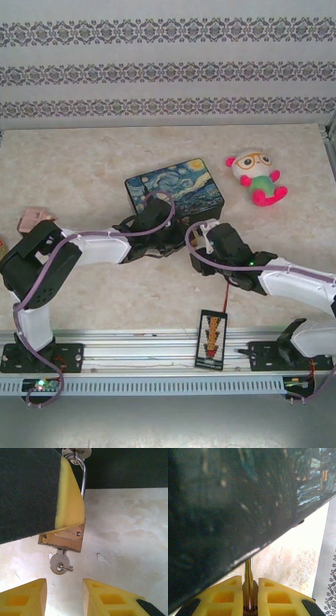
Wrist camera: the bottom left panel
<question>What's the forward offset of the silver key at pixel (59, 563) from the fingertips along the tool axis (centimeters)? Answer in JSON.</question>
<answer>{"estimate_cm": 1.0}</answer>
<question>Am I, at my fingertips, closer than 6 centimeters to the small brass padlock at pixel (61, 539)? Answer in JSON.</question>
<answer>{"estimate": true}</answer>
